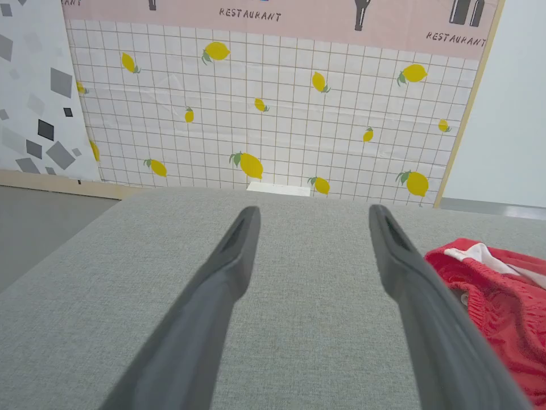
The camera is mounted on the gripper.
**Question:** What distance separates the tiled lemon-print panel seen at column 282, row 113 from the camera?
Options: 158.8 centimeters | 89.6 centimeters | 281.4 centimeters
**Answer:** 89.6 centimeters

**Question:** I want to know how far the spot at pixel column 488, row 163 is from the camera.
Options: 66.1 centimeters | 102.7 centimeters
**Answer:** 102.7 centimeters

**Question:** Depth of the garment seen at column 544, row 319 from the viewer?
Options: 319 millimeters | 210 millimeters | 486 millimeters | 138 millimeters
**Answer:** 210 millimeters

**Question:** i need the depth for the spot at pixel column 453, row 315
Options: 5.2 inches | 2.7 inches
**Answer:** 2.7 inches

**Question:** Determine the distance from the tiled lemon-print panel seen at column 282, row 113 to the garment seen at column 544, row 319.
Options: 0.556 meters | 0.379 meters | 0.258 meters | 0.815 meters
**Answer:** 0.815 meters

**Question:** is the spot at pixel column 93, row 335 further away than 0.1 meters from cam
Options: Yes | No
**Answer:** Yes

